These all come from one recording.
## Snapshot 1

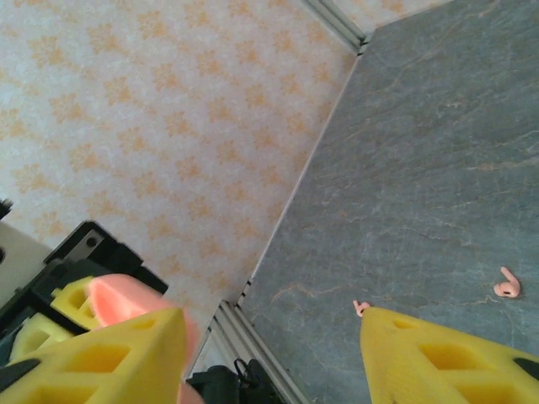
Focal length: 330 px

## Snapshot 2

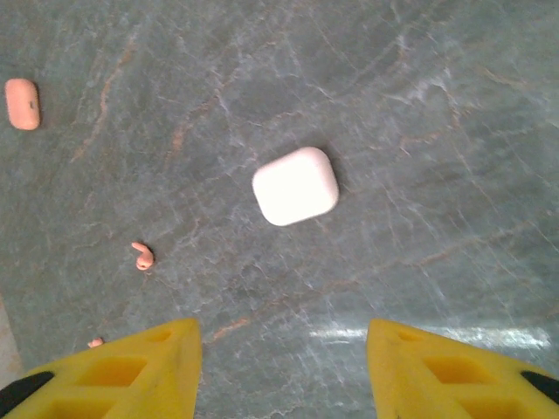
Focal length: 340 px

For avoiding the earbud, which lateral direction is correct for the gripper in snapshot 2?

right

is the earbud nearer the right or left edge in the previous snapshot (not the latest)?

right

